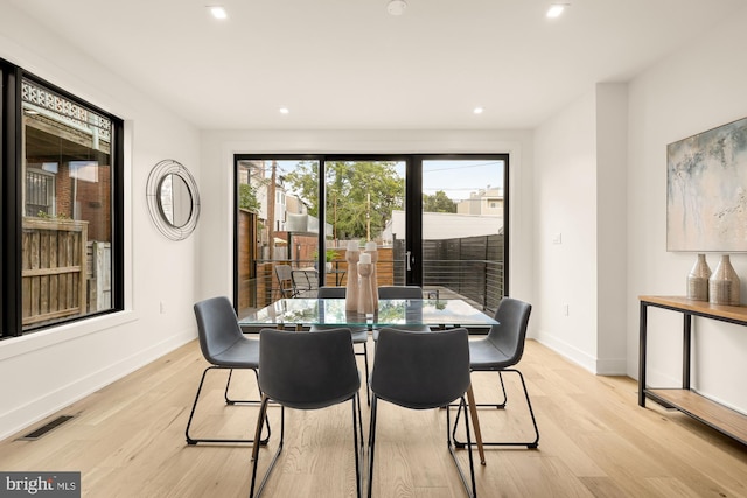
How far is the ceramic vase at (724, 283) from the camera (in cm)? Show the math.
Endpoints: (724, 254), (724, 305)
True span ≈ 30.1 cm
Span in the image = 305 − 254 = 51 px
Focal length ≈ 410 px
Distance = focal length × true span ÷ span in the image = 410 × 30.1 ÷ 51 = 242.0 cm
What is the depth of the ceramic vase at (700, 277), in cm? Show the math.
Endpoints: (701, 253), (696, 301)
True span ≈ 30.2 cm
Span in the image = √((701 − 696)² + (301 − 253)²) = 48 px
Distance = focal length × true span ÷ span in the image = 410 × 30.2 ÷ 48 = 258.0 cm
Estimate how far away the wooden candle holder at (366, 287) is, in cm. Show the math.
Endpoints: (364, 253), (365, 314)
True span ≈ 36.4 cm
Span in the image = √((365 − 364)² + (314 − 253)²) = 61 px
Distance = focal length × true span ÷ span in the image = 410 × 36.4 ÷ 61 = 244.7 cm
